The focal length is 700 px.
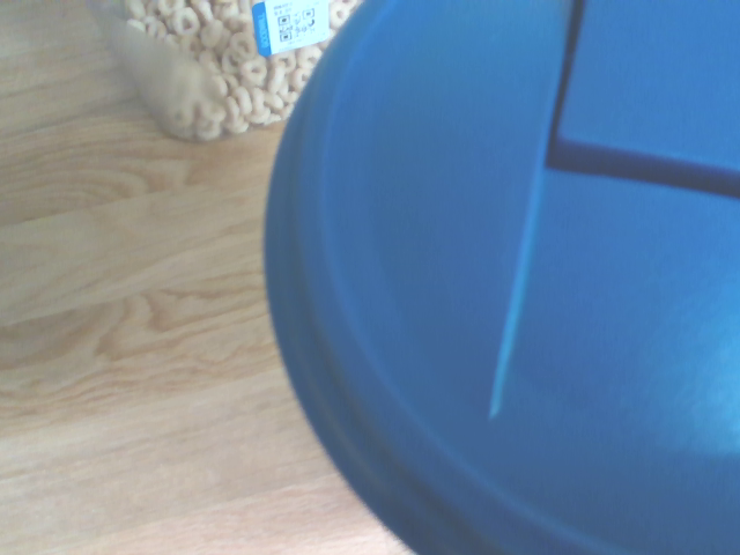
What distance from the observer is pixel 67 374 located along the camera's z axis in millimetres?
318

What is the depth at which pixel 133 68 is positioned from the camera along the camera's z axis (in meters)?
0.316

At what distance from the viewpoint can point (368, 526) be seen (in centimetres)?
29.9

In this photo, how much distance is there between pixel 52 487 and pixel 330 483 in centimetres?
11.8

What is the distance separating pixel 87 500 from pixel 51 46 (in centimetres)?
23.5

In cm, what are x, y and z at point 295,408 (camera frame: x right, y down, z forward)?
(-3.4, 6.2, 31.5)

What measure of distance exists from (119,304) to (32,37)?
0.532 feet

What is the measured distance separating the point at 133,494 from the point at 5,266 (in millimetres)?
125

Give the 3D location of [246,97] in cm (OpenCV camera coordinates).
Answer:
(-5.9, -8.2, 33.4)

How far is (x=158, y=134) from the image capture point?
1.183 feet

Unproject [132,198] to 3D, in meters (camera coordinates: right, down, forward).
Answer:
(-0.118, -0.036, 0.348)

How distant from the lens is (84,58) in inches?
14.78

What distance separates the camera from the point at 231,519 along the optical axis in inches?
11.76

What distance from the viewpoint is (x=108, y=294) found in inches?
13.04

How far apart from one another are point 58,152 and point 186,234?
0.265 feet

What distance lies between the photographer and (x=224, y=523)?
0.978ft

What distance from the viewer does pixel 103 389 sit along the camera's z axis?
1.038 feet

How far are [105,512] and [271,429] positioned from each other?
76 mm
